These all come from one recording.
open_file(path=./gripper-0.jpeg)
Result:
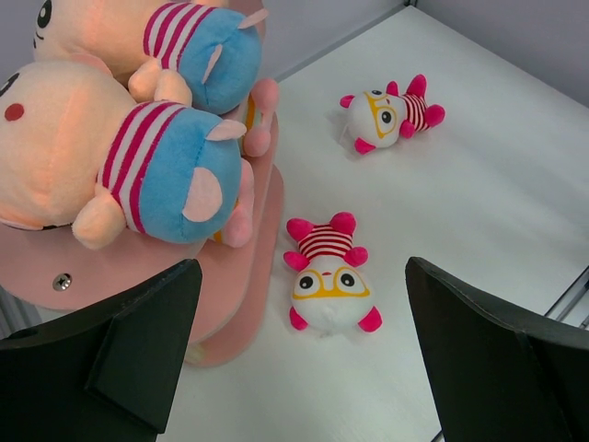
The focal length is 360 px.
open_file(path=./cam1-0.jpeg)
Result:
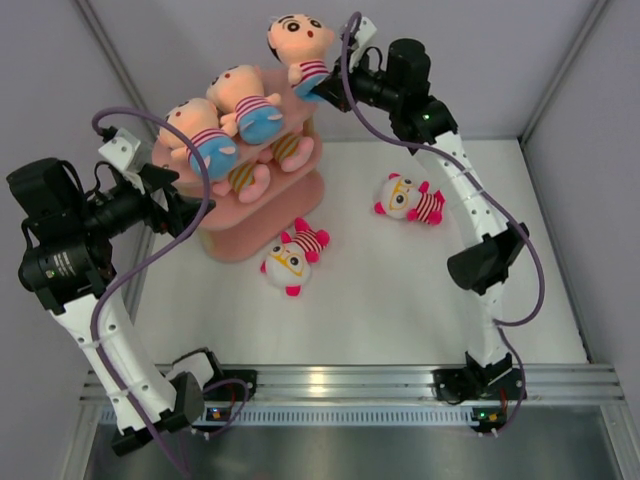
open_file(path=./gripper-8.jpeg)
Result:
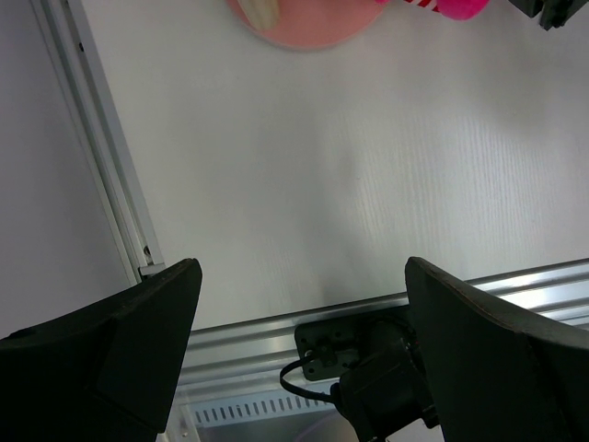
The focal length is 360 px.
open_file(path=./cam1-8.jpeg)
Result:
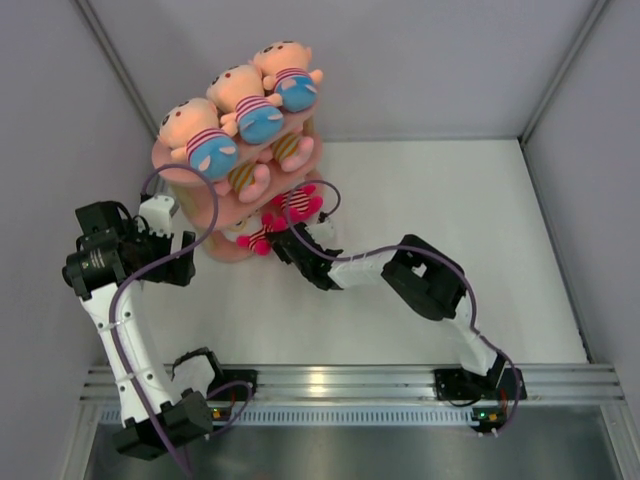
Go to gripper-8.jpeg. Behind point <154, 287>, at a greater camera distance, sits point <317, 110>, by 253 mm.
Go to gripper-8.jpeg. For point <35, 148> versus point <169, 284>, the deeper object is point <35, 148>.
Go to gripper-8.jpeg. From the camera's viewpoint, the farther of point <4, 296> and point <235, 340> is point <235, 340>.
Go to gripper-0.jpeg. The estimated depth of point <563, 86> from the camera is 813 mm.
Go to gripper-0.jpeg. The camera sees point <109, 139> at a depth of 208 mm.
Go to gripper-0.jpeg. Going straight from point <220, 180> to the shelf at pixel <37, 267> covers 152 mm.
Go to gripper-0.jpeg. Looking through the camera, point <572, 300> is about 578 mm away.
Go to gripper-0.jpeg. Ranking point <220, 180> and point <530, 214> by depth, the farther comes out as point <530, 214>.
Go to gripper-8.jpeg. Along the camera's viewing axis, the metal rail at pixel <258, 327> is 420 mm out.
